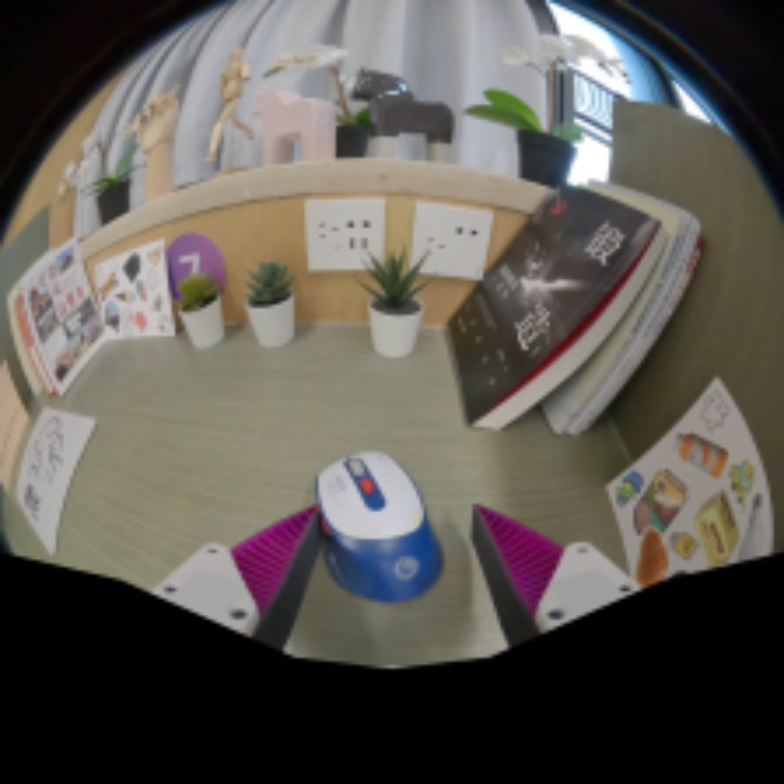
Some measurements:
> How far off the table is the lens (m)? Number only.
0.205
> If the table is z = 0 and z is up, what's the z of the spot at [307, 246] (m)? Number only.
0.108
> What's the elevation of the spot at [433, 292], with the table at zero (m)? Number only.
0.050
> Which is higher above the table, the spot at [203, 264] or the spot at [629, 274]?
spot at [629, 274]
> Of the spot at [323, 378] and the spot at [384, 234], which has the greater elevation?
spot at [384, 234]
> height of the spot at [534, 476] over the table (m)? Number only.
0.000
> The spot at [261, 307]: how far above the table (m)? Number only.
0.056
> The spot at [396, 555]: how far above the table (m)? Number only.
0.033
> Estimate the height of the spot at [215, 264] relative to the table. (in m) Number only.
0.092
